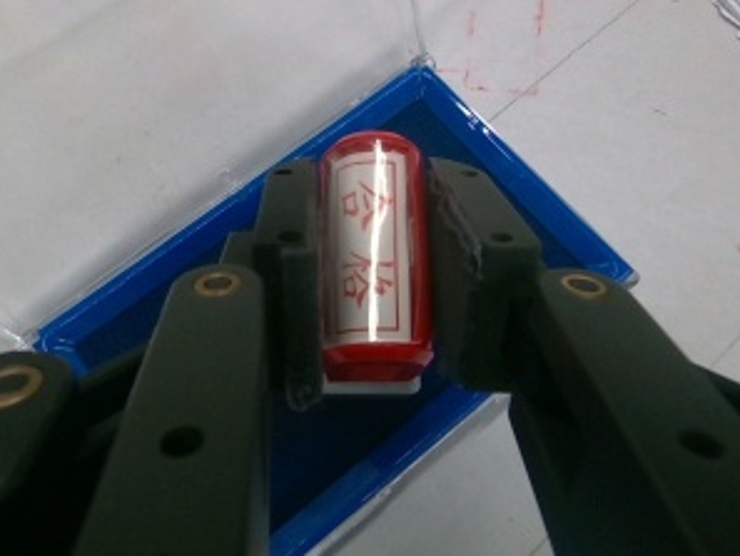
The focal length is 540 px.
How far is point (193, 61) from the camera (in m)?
0.182
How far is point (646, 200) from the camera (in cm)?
16.0
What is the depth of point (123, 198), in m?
0.167
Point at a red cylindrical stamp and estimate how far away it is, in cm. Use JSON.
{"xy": [374, 253], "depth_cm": 10.2}
